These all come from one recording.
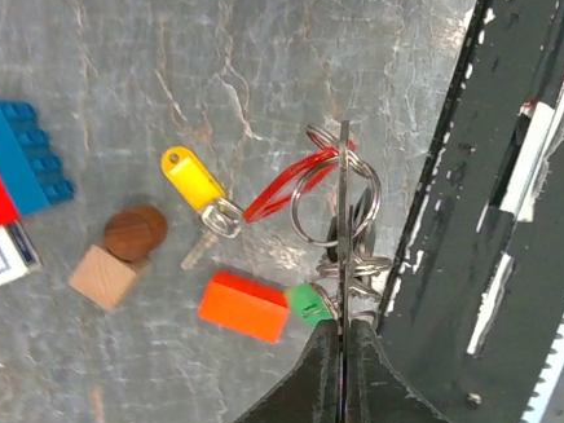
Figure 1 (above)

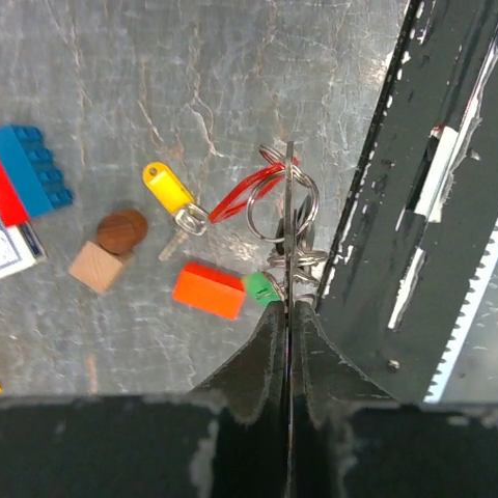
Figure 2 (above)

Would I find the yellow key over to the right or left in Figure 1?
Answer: left
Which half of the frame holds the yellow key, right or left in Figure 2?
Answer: left
